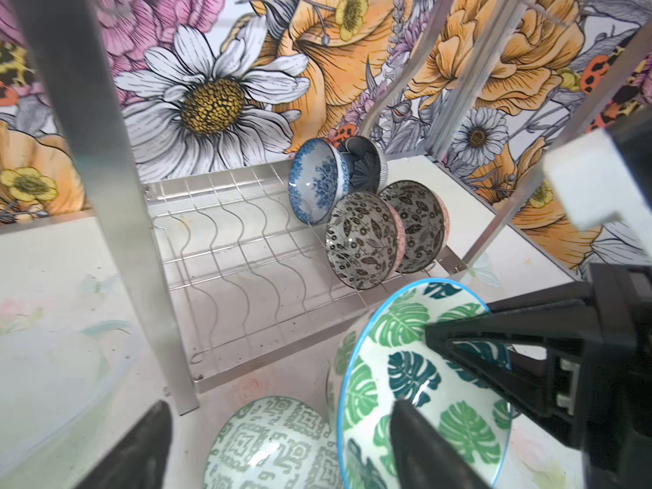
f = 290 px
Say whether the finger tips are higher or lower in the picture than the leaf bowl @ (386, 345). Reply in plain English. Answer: In the picture, the finger tips appear lower than the leaf bowl @ (386, 345).
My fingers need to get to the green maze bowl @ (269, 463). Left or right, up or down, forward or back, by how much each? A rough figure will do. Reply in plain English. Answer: Estimate: 0.01 meters left, 0.21 meters down and 0.11 meters forward.
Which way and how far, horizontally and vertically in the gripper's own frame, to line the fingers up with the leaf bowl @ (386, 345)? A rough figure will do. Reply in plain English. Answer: The sideways and vertical offset from the gripper's axis to the leaf bowl @ (386, 345) is 0.07 meters right and 0.05 meters down.
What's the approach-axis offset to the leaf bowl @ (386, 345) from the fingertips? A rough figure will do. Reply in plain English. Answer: 0.08 meters.
